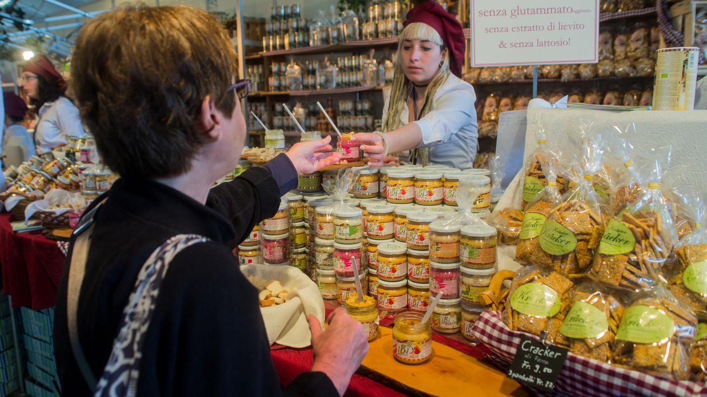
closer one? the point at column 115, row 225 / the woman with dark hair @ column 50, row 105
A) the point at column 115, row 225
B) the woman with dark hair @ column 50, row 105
A
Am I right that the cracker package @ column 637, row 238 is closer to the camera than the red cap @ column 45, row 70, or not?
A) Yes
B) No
A
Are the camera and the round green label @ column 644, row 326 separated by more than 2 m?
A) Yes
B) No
B
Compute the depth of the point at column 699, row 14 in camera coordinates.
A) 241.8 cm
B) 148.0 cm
A
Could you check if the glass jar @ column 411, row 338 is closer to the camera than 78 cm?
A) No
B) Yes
A
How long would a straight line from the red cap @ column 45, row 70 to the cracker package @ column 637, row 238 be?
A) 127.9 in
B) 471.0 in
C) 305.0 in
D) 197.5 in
A
